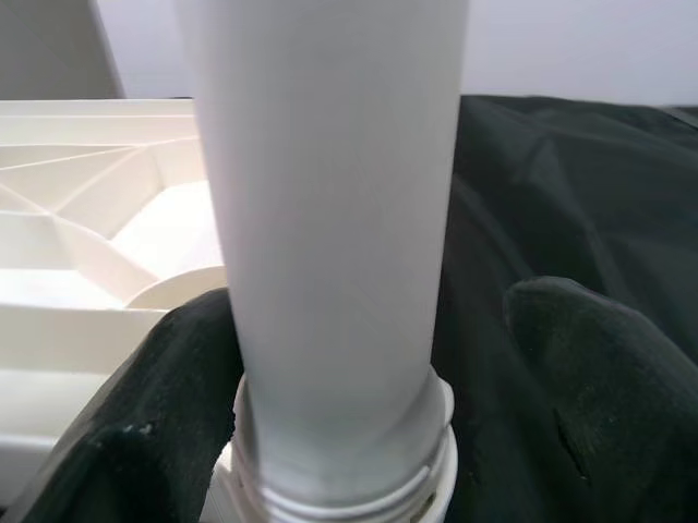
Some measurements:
Estimate, in the real 3D scene, the distance from the surface at [238, 451] to the surface at [428, 427]. Answer in millimeters. -> Approximately 37 mm
the depth at the surface at [298, 342]? Answer in millimeters. -> Approximately 67 mm
depth of the surface at [519, 254]
Answer in millimeters. -> Approximately 266 mm
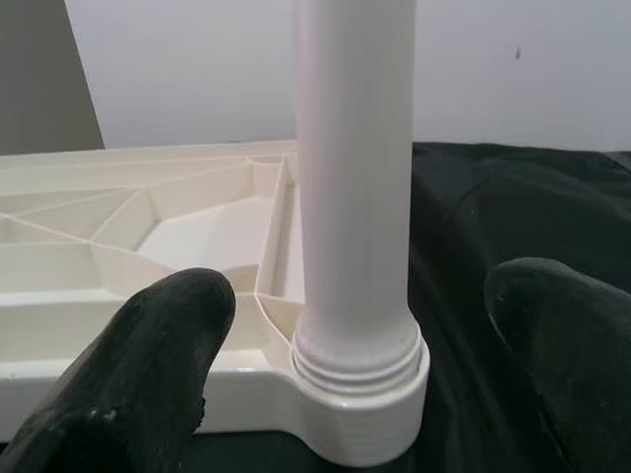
Estimate, in the real 3D scene, the distance from the surface at [330, 67] to the surface at [412, 340]. Answer in millimeters. -> Approximately 96 mm
the depth at the surface at [330, 67]? Answer in millimeters. -> Approximately 123 mm
depth of the surface at [456, 375]
Answer in millimeters. -> Approximately 204 mm
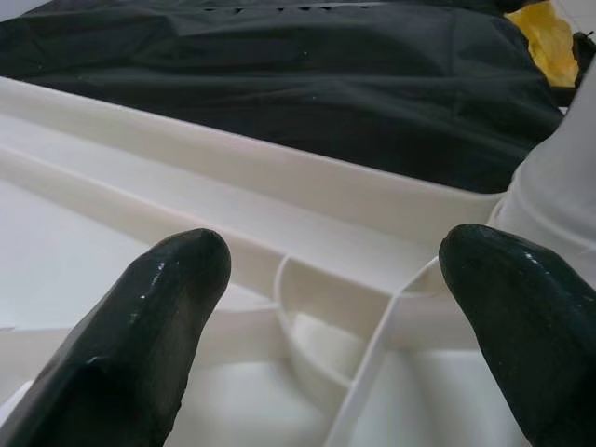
Estimate, in the real 3D scene, the distance from the surface at [189, 275] to the surface at [543, 409]. Answer in millimeters. -> Approximately 68 mm
the depth at the surface at [154, 344]? Answer in millimeters. -> Approximately 61 mm
depth of the surface at [543, 409]
Answer in millimeters. -> Approximately 63 mm
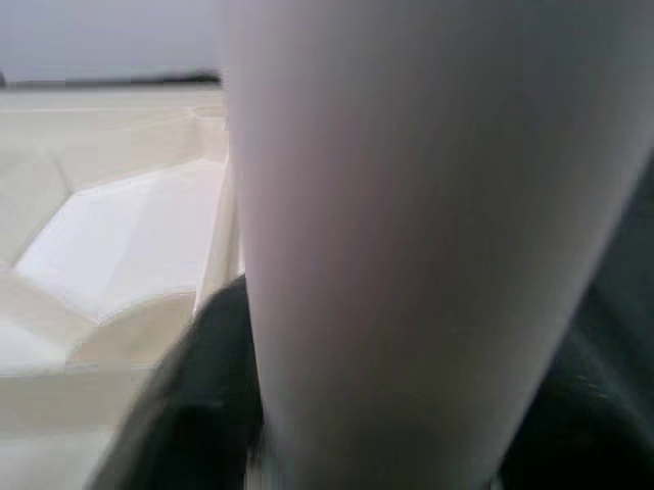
Estimate, in the real 3D scene, the distance from the surface at [421, 43] to the surface at [226, 320]. Answer in millimeters. -> Approximately 48 mm
the depth at the surface at [226, 320]? Answer in millimeters. -> Approximately 65 mm
depth of the surface at [369, 184]
Answer in millimeters. -> Approximately 48 mm
